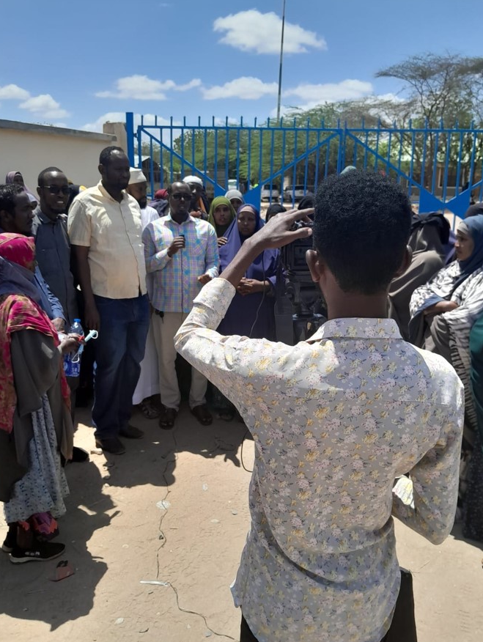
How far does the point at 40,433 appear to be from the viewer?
98.8 inches

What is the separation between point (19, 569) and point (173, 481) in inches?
41.2

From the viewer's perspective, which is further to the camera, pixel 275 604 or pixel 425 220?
pixel 425 220

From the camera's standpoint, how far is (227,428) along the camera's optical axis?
4.08 m

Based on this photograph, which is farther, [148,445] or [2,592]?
[148,445]

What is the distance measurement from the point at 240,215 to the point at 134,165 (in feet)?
10.3

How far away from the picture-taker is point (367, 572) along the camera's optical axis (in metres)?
1.12

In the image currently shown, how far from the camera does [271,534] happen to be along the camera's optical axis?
1184 mm

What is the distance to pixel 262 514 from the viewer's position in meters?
1.22

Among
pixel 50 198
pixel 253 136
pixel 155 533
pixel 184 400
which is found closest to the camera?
pixel 155 533

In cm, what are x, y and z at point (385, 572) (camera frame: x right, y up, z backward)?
(33, -57, -116)

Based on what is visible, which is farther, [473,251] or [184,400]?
[184,400]

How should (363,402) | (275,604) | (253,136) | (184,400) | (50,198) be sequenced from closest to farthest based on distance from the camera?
(363,402), (275,604), (50,198), (184,400), (253,136)

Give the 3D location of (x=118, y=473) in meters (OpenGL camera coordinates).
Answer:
(-0.81, -1.01, -3.39)

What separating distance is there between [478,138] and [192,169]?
60.0 feet

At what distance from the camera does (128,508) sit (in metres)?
3.02

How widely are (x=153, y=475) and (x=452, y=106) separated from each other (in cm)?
3068

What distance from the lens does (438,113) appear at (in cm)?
2866

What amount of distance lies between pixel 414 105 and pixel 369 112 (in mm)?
2558

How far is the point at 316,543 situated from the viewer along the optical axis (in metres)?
1.09

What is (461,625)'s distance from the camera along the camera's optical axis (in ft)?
7.32

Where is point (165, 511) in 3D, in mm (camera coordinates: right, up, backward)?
(-444, -1112, -2984)

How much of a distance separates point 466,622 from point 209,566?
1.19 meters
